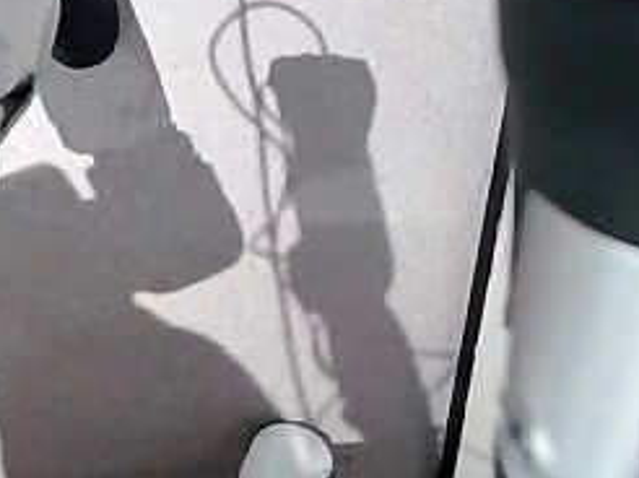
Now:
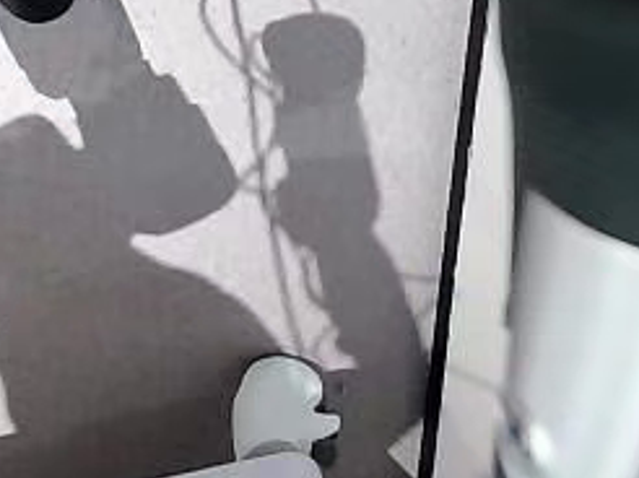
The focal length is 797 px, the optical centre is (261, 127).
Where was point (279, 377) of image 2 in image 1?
[287, 447]
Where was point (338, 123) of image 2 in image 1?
[364, 190]
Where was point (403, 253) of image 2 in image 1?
[419, 326]
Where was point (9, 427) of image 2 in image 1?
[6, 477]
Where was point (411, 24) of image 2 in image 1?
[444, 96]
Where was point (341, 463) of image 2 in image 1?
out of view
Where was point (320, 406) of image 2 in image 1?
out of view
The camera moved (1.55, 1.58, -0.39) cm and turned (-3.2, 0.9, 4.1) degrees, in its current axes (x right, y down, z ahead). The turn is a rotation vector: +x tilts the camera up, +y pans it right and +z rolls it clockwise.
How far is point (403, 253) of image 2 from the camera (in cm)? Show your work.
Same point in image 1: (419, 326)
Lens distortion: small
With the camera's turn undone = (419, 326) rotated by (3.2, -0.9, -4.1) degrees = (416, 268)
Parallax in y = 268 - 253 = 15 px
Pixels from centre = 268 - 127 = 141 px
Depth = (focal length · move down - pixels from centre · move ahead) / parallax = (797 · 1.58 - 141 · (-0.39)) / 15 = (1259.26 - (-54.99)) / 15 = 1314.25 / 15 = 87.6 cm
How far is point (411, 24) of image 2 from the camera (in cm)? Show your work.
Same point in image 1: (444, 96)
Lens distortion: small
With the camera's turn undone = (444, 96) rotated by (3.2, -0.9, -4.1) degrees = (427, 39)
Parallax in x = 427 - 411 = 16 px
Pixels from centre = 427 - 261 = 166 px
Depth = (focal length · move right - pixels from centre · move ahead) / parallax = (797 · 1.55 - 166 · (-0.39)) / 16 = (1235.35 - (-64.74)) / 16 = 1300.09 / 16 = 81.3 cm
